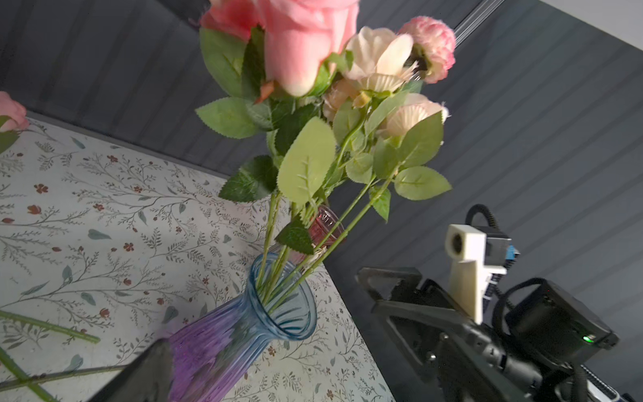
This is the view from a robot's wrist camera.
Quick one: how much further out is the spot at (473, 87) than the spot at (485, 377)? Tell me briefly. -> The spot at (473, 87) is 751 mm farther back.
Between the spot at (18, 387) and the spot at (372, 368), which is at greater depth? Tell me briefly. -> Farther: the spot at (372, 368)
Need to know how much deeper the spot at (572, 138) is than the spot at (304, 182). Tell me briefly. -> Roughly 497 mm farther from the camera.
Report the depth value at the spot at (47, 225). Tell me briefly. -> Depth: 357 mm.
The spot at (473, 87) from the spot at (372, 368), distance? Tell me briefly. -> That's roughly 806 mm.
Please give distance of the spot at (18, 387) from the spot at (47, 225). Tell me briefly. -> Around 193 mm.
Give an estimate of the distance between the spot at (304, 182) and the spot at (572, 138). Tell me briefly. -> 804 mm
